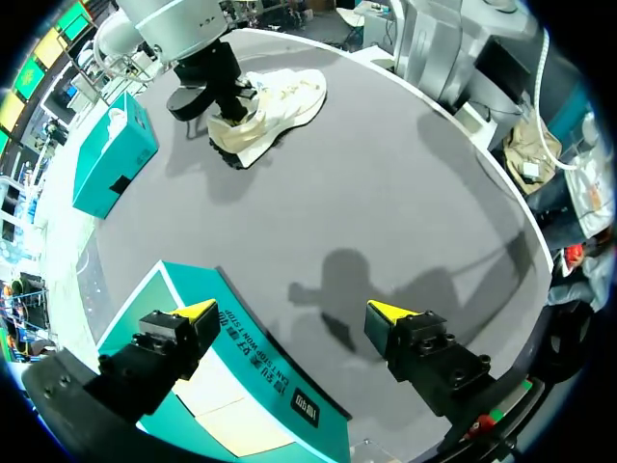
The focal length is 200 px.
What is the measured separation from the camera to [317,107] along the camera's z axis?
0.371 m

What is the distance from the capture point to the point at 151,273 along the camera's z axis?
19.7cm

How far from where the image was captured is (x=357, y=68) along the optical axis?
0.424 metres

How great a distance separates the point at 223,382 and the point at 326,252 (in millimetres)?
304

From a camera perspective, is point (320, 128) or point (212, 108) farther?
point (212, 108)

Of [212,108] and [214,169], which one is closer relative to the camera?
[214,169]

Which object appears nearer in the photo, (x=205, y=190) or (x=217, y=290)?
(x=217, y=290)

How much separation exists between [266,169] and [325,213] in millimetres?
140

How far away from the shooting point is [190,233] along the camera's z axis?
1.171 ft

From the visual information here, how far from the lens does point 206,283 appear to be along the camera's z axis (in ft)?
0.880

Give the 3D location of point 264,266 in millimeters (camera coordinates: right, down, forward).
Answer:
(-61, 58, 325)

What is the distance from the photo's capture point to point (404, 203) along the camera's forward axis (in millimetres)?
321

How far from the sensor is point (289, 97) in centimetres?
32.5

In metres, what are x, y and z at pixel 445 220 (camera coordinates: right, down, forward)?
(0.261, -0.019, 0.304)

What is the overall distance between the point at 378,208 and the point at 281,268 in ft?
0.614

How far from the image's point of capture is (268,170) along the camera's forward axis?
0.367m

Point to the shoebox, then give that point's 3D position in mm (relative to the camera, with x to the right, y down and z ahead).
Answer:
(242,377), at (-63, 155, 168)

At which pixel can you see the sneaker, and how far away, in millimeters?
[281, 101], 313 millimeters

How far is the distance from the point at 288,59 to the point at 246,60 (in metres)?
0.161
